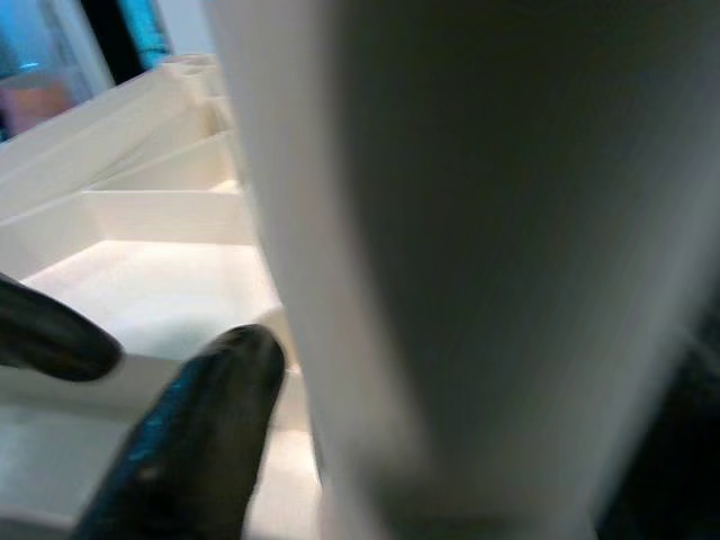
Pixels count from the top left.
From the camera, how far is the surface at column 196, row 387, in centimeters? Return JSON. Answer: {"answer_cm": 6.5}
Which has the lower depth value, the surface at column 128, row 165 or the surface at column 374, row 126? Return JSON. Answer: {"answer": "surface at column 374, row 126"}
does the camera sit more than 10 cm from the surface at column 163, row 412
Return JSON. Answer: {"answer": false}
camera to the surface at column 378, row 135 distance pls
(Unit: centimeters) Return JSON. Answer: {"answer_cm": 6.1}
What's the spatial distance between the surface at column 374, row 126 and the surface at column 128, row 165, in centimeters? Return JSON. Answer: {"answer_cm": 32.7}
quick q: the surface at column 366, row 200 under 3 cm from the cam? Return JSON. Answer: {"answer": false}
